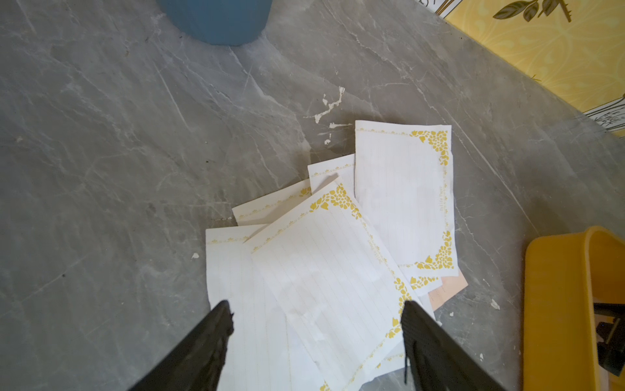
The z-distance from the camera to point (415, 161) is 0.225m.
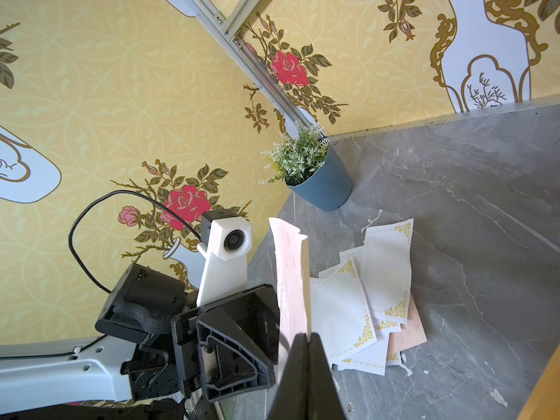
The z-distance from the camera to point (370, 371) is 0.323m.
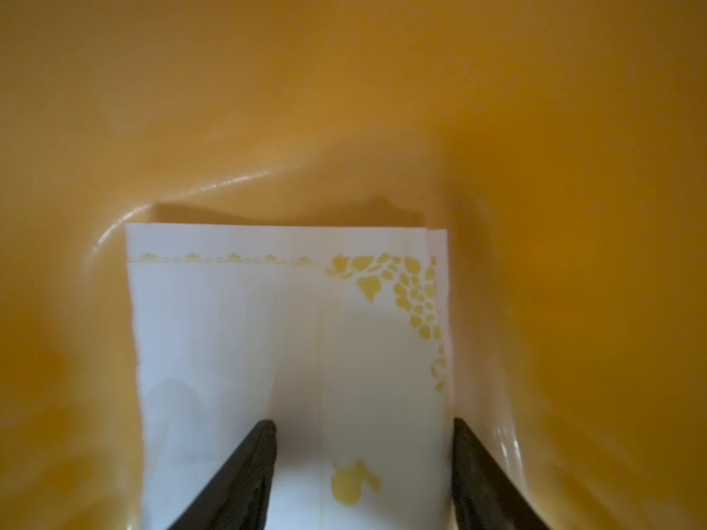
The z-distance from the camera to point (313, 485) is 0.093m.
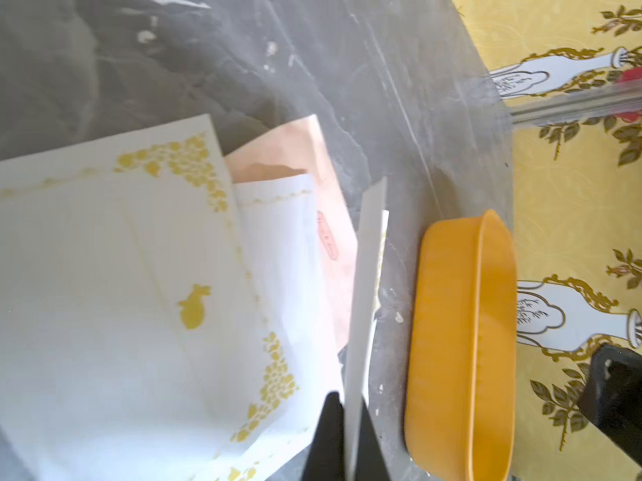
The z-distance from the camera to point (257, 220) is 0.175m.
